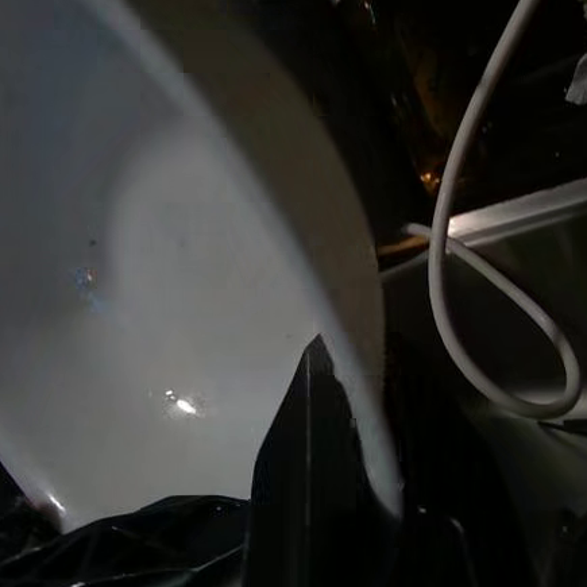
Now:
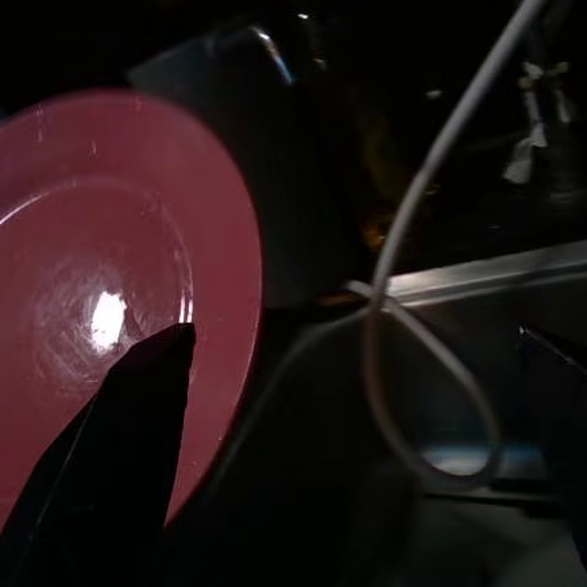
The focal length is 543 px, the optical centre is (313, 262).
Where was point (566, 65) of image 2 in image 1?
out of view
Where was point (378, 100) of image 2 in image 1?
[426, 35]
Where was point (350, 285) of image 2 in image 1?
[409, 228]
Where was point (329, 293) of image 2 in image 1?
[388, 241]
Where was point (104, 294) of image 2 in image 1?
hidden
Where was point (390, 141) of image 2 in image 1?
[441, 76]
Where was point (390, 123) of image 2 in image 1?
[440, 59]
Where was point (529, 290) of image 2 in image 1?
out of view
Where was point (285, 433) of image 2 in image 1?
hidden
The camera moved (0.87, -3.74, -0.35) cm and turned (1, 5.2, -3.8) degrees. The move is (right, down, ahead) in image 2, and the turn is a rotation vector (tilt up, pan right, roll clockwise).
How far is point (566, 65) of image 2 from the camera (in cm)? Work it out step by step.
Same point in image 1: out of view, so can't triangulate
Depth by eye ≈ 40.2 cm
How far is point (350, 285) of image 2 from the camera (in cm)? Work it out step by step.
Same point in image 1: (409, 228)
Lens distortion: small
Corrected for the turn = (409, 228) rotated by (-1, -5.2, 3.8) degrees = (361, 243)
Shift in y = 243 − 285 = -42 px
Pixels from centre = 243 − 262 = -19 px
Depth = (focal length × move down − pixels from centre × move ahead) / shift = (543 × (-3.74) − (-19) × (-0.35)) / (-42) = (-2030.82 − 6.65) / (-42) = -2037.47 / (-42) = 48.5 cm
